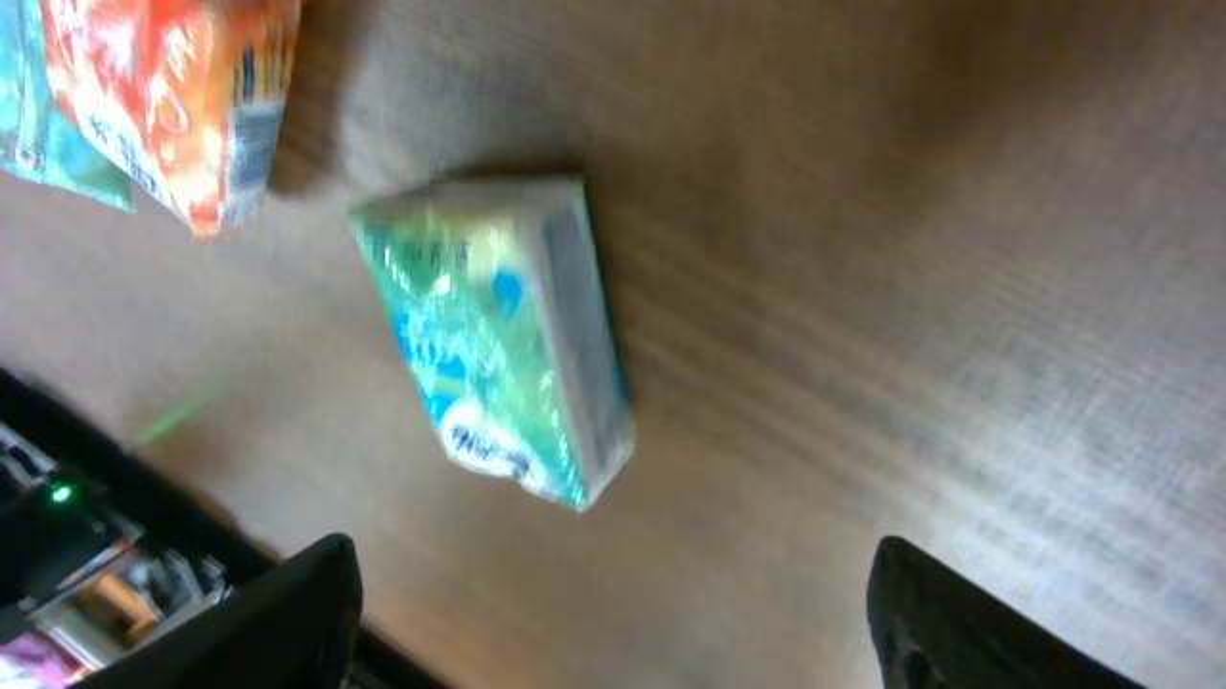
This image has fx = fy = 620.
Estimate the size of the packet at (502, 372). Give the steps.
Actual size ≈ 7.3 cm
Edges: (461, 183), (527, 488)
Size in pixels = √((527 − 461)² + (488 − 183)²) = 312 px
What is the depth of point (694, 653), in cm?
21.8
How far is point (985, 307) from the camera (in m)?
0.11
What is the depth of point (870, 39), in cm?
9.6
